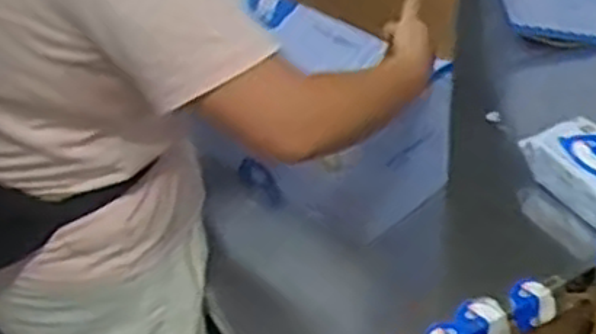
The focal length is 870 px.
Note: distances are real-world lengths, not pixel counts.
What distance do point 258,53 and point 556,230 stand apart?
25.11 inches

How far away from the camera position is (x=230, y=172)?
3.975ft

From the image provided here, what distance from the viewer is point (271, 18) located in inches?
43.41

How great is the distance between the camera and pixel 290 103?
0.815 metres

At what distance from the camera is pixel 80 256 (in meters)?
0.955

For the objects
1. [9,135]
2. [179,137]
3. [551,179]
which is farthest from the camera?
[551,179]

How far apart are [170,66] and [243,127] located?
8.1 centimetres

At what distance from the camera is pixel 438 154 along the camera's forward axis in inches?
45.41

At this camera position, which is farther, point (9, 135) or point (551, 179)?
point (551, 179)

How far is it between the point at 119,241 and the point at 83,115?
0.155 meters

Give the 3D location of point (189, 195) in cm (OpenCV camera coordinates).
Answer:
(-12.2, 3.3, 101.8)

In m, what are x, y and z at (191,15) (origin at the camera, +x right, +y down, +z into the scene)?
(-0.089, -0.128, 0.769)

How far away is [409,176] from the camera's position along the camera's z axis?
3.702 ft

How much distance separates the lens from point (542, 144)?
47.56 inches

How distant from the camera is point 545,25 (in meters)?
1.459

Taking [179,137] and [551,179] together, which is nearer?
[179,137]

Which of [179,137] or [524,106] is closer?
[179,137]

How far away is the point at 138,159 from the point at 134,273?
134mm

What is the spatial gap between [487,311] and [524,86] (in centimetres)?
61.7

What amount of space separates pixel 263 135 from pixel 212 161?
39.4 cm

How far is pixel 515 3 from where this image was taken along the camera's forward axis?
1488mm

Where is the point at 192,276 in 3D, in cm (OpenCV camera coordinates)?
(-12.0, 12.8, 102.5)

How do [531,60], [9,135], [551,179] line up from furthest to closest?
[531,60]
[551,179]
[9,135]
